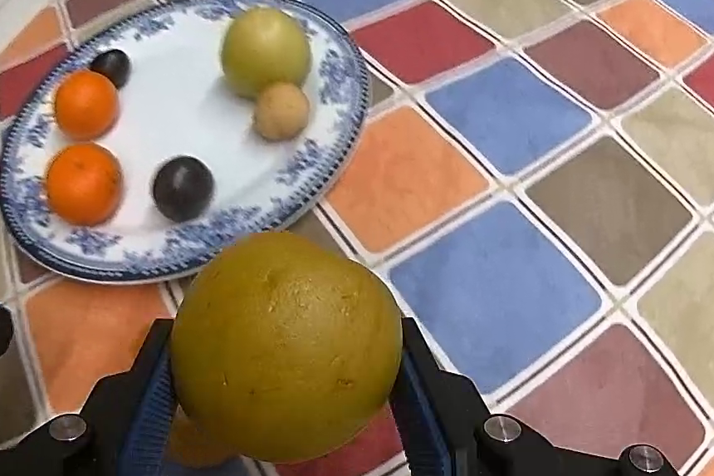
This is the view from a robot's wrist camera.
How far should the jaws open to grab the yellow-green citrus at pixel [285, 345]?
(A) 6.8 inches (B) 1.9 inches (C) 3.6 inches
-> B
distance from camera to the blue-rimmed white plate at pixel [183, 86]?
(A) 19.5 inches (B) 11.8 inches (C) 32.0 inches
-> B
